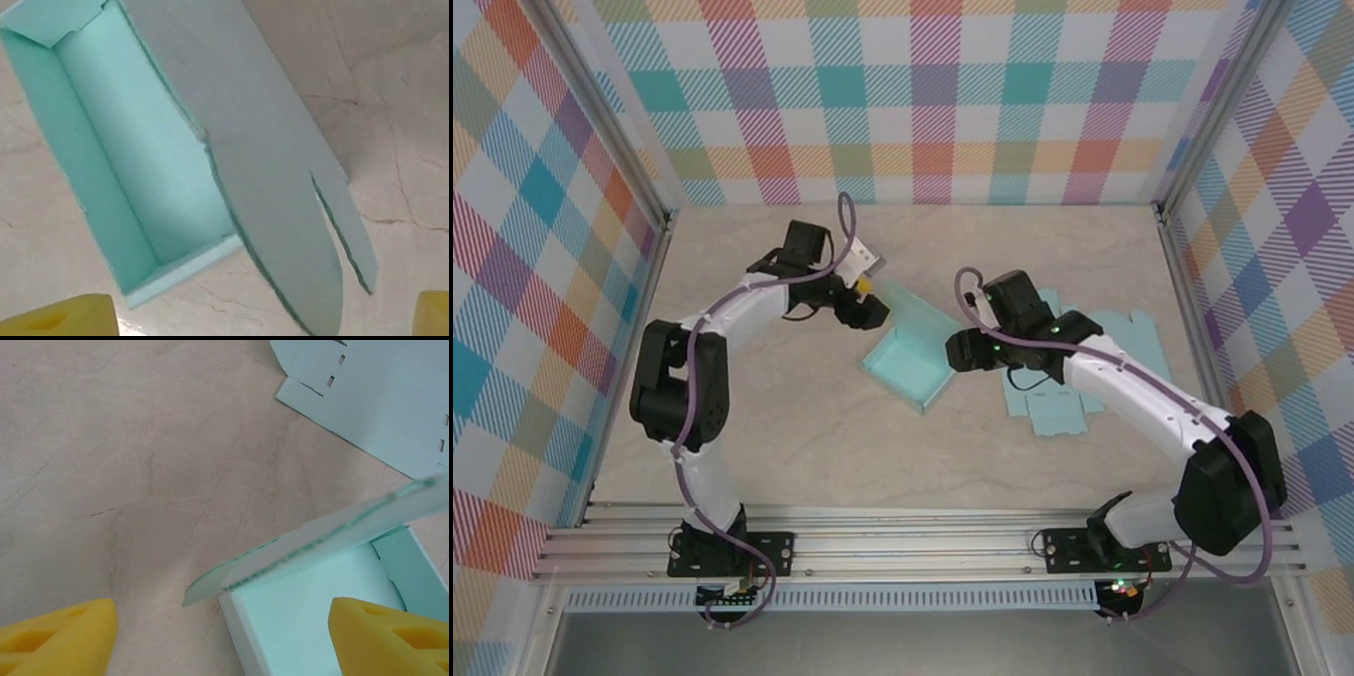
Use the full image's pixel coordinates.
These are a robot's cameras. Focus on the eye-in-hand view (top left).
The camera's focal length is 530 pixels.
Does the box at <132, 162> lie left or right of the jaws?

Left.

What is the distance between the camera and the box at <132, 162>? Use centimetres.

Somewhere near 26.7 centimeters.

